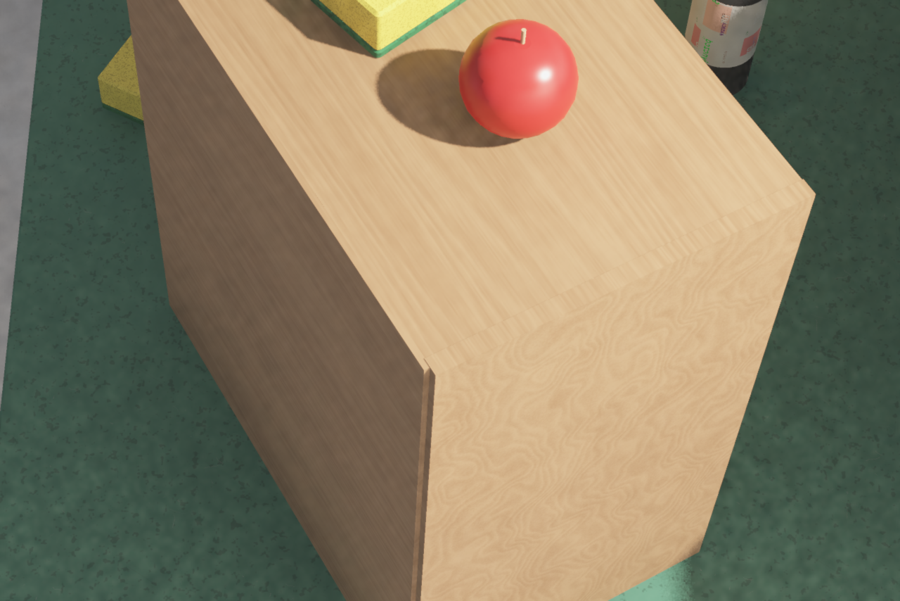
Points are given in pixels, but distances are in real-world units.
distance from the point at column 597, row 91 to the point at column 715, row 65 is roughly 0.55 metres
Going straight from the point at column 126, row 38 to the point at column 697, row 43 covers 0.48 metres.
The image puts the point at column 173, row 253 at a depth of 1.45 metres.
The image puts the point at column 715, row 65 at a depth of 1.65 metres.
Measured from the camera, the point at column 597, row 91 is 1.12 metres away.
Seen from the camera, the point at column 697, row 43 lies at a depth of 1.64 metres.
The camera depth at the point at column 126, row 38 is 1.69 metres.
